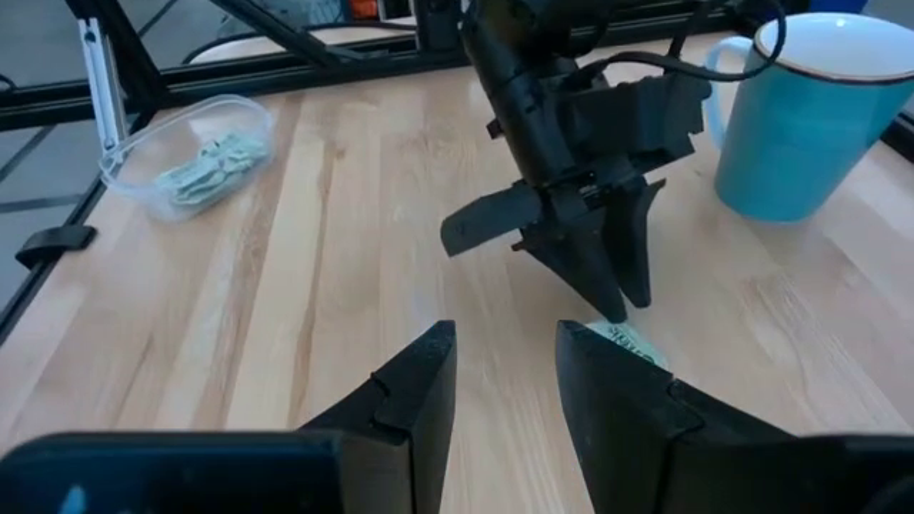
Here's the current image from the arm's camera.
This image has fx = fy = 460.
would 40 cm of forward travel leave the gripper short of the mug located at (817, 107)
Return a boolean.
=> False
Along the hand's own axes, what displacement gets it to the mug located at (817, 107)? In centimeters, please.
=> You'd move 20.5 cm to the right, 4.5 cm up and 19.5 cm forward.
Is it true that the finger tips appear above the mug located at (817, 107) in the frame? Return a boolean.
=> False.
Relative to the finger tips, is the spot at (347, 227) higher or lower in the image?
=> In the image, the spot at (347, 227) appears higher than the finger tips.
